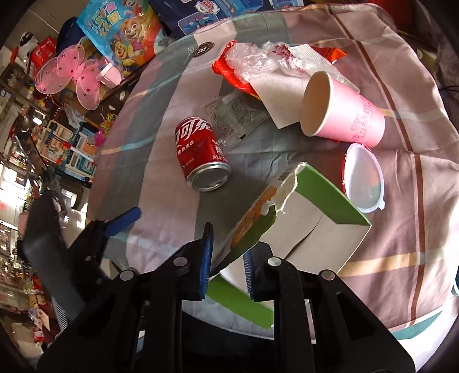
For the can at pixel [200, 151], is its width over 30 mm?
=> yes
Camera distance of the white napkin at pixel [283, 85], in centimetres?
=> 20 cm
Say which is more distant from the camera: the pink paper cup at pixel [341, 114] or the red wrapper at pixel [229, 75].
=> the red wrapper
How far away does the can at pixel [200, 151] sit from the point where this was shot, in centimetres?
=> 20 cm
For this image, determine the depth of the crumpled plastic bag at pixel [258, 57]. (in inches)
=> 7 in
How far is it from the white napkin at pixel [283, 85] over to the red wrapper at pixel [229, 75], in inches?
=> 3 in
